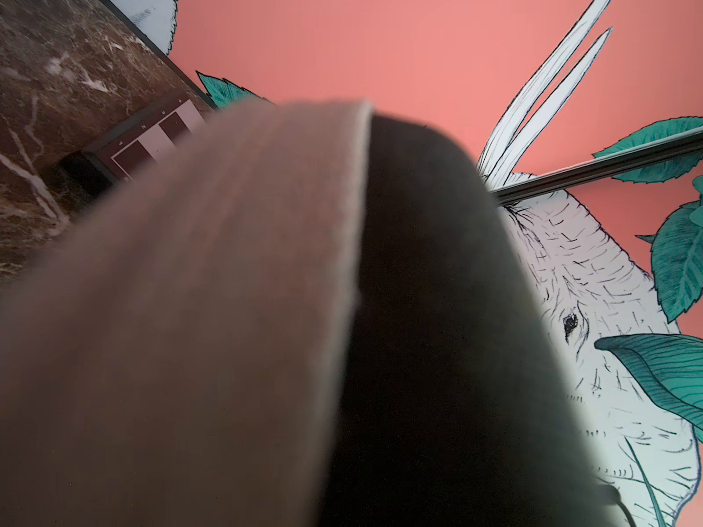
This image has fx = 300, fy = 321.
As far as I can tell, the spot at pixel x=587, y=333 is 61 centimetres from the camera.
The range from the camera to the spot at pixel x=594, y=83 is 48 centimetres.
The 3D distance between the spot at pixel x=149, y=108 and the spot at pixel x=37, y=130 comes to 8 centimetres.
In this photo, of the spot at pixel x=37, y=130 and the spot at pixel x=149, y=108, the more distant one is the spot at pixel x=149, y=108.
